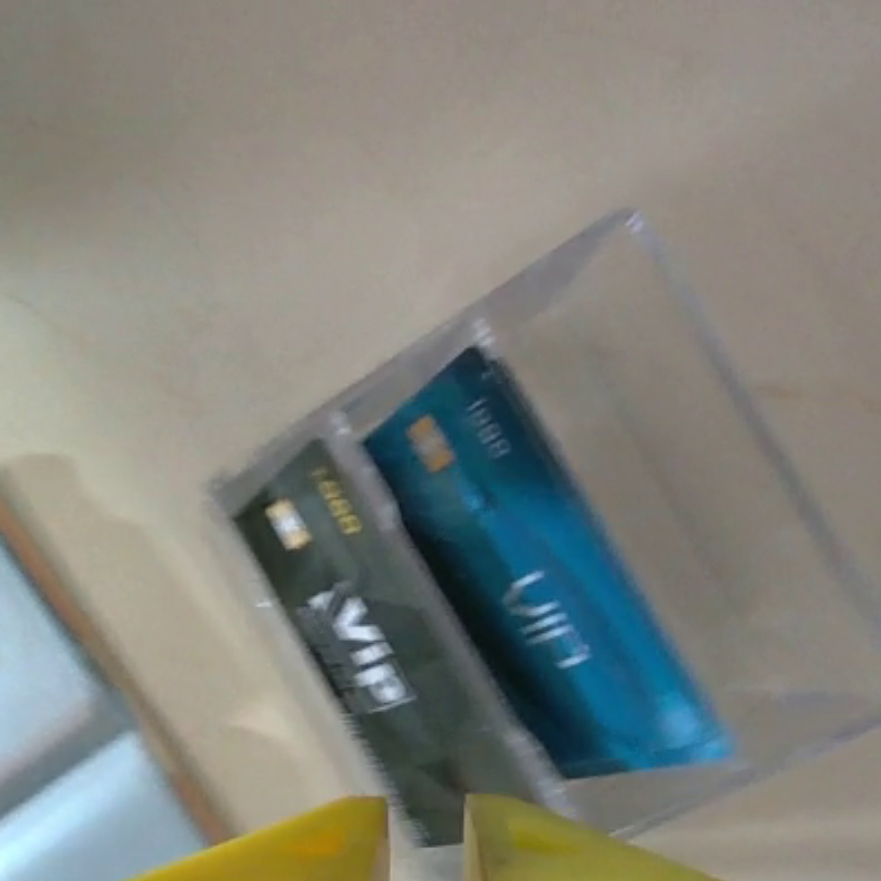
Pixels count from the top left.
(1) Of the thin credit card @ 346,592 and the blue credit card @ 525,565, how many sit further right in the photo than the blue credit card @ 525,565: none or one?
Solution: None.
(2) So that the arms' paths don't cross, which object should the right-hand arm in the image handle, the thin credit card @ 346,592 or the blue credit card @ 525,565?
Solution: The blue credit card.
